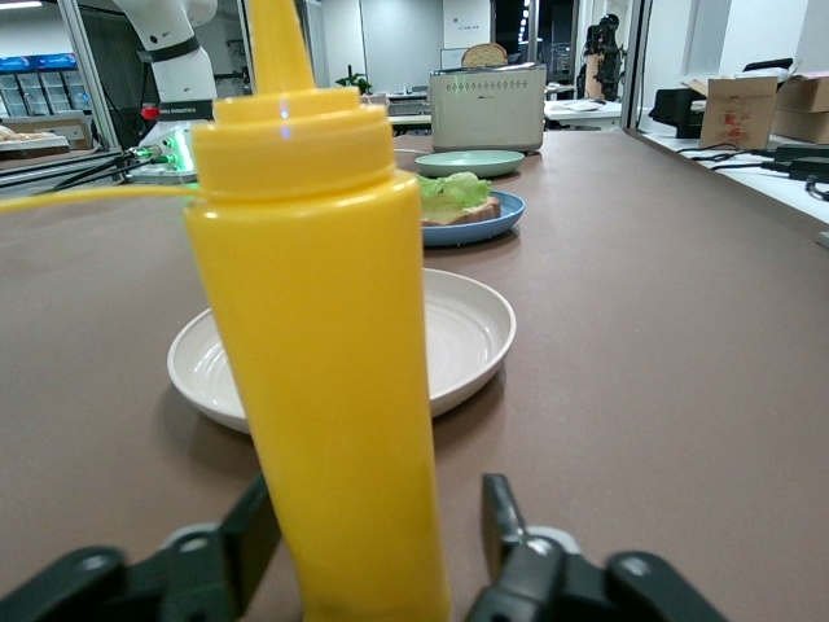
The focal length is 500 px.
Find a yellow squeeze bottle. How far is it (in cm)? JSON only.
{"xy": [303, 227], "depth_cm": 7.6}
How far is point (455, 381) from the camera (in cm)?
26.5
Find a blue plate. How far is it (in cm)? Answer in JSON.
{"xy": [454, 233], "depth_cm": 49.6}
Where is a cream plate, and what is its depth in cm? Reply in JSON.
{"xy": [470, 320], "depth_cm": 32.3}
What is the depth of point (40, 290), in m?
0.463
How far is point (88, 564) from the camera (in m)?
0.103
